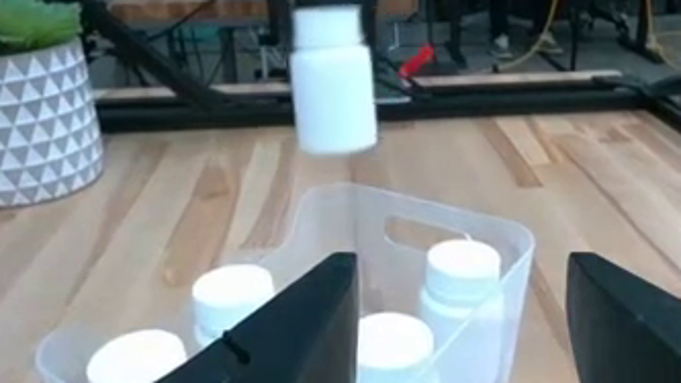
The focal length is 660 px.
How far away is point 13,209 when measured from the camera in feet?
1.921

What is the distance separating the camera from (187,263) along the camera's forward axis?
0.483 meters

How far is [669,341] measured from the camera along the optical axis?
0.232ft

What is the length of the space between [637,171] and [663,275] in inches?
7.36

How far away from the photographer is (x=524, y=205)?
1.764 ft

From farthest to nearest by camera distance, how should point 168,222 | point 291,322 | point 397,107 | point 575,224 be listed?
point 397,107 → point 168,222 → point 575,224 → point 291,322

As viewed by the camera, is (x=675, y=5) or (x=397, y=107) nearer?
(x=397, y=107)

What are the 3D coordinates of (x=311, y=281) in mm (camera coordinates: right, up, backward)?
(-4, -13, -94)

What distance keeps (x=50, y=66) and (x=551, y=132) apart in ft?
1.585

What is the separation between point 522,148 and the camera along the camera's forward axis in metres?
0.658

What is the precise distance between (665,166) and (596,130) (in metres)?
0.117

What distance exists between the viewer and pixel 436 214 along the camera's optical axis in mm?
354

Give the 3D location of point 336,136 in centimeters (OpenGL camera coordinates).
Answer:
(-0.1, 2.7, -33.3)

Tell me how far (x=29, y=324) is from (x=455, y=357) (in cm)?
28.2

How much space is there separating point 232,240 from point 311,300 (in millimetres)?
432

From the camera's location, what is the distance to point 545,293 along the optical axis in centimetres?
41.6

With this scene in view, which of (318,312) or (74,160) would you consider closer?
(318,312)

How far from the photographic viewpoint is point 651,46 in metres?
4.037

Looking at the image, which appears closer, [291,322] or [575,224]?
[291,322]

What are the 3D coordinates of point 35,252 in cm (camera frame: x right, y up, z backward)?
(-21.9, -4.4, -51.0)

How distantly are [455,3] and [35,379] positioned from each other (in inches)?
144.14

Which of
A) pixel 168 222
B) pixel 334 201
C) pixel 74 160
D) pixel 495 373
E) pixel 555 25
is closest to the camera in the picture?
pixel 495 373

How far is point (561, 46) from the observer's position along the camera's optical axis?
3.965 m
